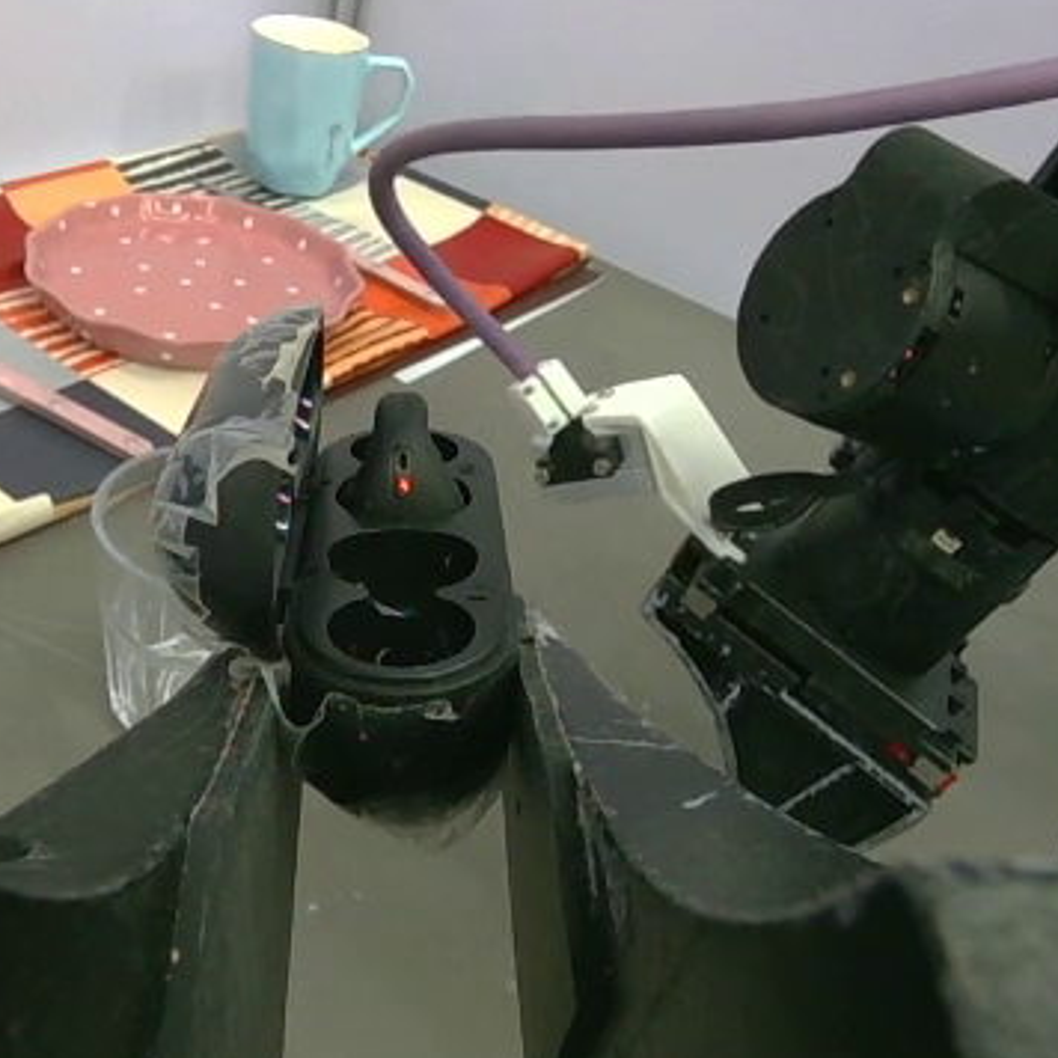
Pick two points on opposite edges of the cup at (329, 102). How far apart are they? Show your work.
True span ≈ 12.0 cm
Edge pixels: (326, 192), (333, 23)
Span in pixels = √((333 - 326)² + (192 - 23)²) = 169 px
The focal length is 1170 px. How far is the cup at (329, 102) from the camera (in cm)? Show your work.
Depth = focal length · true span / span in pixels = 1170 · 12.0 / 169 = 83.1 cm
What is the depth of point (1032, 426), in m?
0.278
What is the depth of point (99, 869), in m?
0.068
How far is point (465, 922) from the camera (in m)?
0.379
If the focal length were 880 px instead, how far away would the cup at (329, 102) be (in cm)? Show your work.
Depth = focal length · true span / span in pixels = 880 · 12.0 / 169 = 62.5 cm
